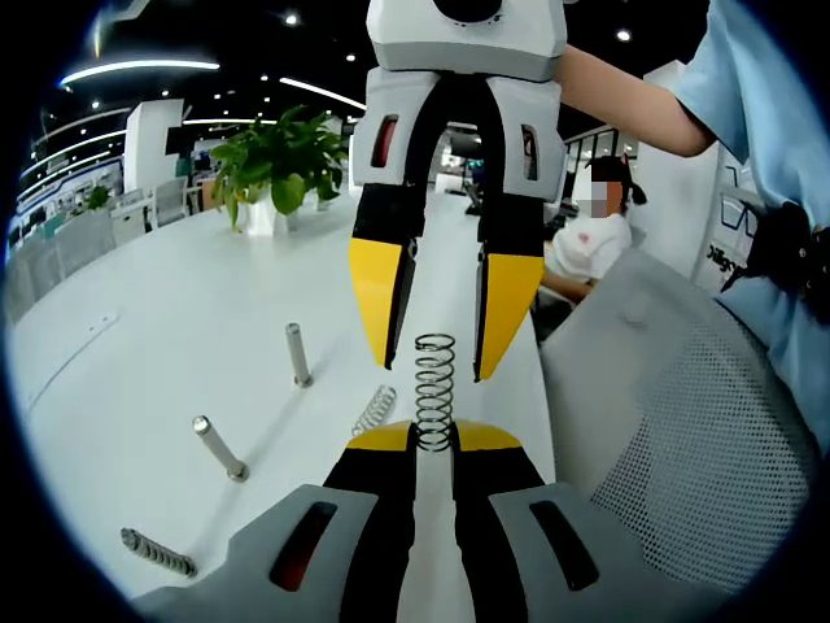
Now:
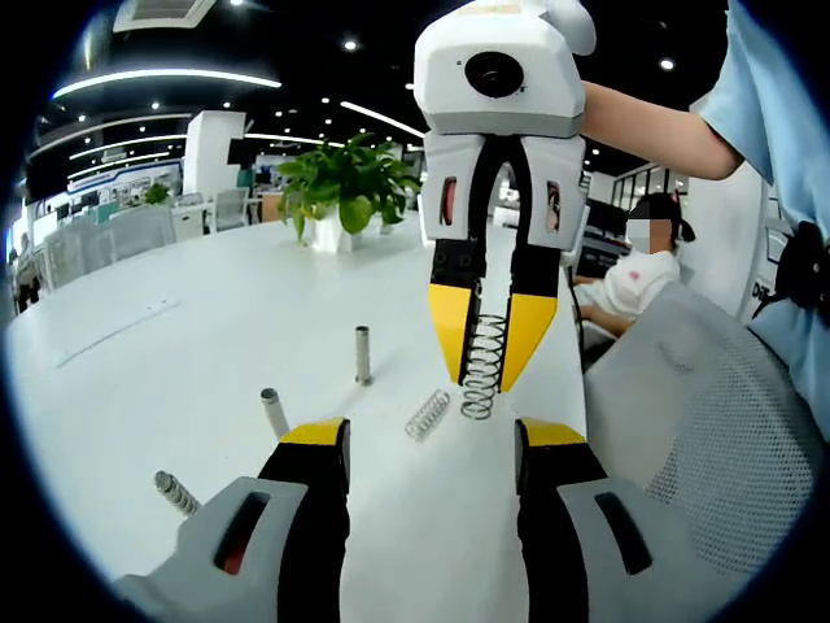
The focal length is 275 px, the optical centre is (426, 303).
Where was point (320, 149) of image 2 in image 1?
[252, 128]
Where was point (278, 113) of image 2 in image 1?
[216, 96]
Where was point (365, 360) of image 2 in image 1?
[300, 359]
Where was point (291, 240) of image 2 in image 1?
[226, 228]
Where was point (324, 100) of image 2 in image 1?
[263, 78]
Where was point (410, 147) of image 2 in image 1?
[350, 119]
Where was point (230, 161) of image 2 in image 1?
[168, 151]
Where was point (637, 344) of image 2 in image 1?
[596, 312]
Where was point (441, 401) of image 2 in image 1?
[387, 398]
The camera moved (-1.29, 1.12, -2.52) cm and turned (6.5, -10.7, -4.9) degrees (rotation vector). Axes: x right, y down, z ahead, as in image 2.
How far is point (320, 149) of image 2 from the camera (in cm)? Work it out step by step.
Match in image 1: (252, 128)
Lens distortion: too large to triangulate
Depth by eye ≈ 57.7 cm
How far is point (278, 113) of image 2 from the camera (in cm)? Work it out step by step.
Match in image 1: (216, 96)
Lens distortion: too large to triangulate
Depth by eye ≈ 404.7 cm
